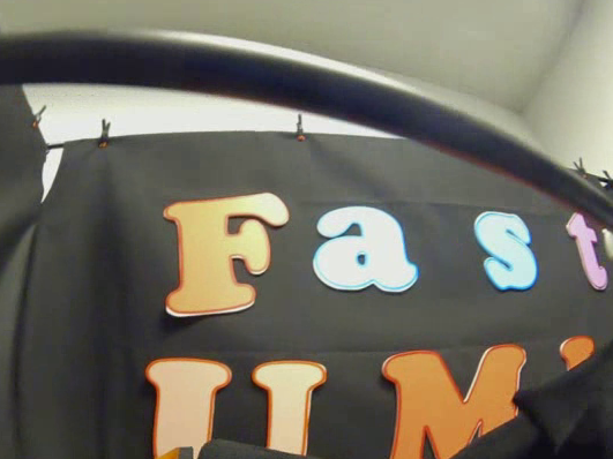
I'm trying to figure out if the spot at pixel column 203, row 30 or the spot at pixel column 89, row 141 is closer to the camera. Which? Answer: I'd say the spot at pixel column 89, row 141.
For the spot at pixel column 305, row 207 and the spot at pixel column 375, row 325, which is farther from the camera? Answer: I'd go with the spot at pixel column 305, row 207.
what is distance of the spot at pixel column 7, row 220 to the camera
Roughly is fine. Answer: Around 58 cm.
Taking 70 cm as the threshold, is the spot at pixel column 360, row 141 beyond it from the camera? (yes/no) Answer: yes
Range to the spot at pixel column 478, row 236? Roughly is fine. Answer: I'd estimate 81 cm.
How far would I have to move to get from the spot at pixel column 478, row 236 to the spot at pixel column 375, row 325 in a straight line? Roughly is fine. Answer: 36 cm
